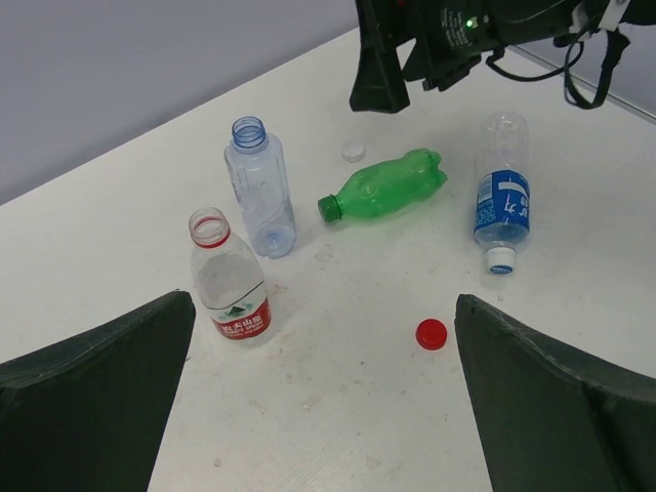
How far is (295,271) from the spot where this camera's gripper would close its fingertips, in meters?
0.376

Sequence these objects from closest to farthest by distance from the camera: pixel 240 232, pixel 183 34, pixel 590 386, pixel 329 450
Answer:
pixel 590 386 < pixel 329 450 < pixel 240 232 < pixel 183 34

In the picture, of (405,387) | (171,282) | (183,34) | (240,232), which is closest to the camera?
(405,387)

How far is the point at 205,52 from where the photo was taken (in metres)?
0.663

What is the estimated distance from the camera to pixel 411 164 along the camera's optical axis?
54.5 cm

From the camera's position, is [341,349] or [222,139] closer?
[341,349]

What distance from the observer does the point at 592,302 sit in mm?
484

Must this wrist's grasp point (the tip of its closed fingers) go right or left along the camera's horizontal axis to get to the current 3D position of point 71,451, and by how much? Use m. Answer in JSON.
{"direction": "left", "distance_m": 0.047}

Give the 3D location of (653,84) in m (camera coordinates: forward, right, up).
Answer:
(0.679, 0.511, 0.253)

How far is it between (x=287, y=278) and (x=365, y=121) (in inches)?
11.34

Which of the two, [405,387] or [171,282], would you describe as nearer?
[405,387]

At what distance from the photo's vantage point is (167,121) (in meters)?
0.696

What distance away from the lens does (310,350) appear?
1.534 ft

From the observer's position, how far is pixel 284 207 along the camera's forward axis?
48.0 centimetres

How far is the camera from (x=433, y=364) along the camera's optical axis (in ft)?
1.486

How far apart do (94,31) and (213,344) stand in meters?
0.408

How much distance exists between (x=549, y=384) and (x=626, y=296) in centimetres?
50.3

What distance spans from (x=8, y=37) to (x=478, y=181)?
1.888ft

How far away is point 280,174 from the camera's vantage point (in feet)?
1.443

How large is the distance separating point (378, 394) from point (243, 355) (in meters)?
0.146

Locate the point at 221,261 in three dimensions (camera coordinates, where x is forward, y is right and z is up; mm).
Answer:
(369, -88, -13)

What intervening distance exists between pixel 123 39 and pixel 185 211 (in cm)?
23.4

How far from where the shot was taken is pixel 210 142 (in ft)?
2.138

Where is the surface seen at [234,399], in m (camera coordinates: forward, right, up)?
(0.442, -0.093, -0.153)

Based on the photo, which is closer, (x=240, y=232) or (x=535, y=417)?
(x=535, y=417)

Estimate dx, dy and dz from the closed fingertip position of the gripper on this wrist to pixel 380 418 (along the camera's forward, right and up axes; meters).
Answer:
(0.275, 0.053, -0.148)

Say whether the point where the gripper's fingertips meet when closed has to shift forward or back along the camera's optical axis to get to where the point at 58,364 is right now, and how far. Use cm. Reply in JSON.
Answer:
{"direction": "back", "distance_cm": 6.4}
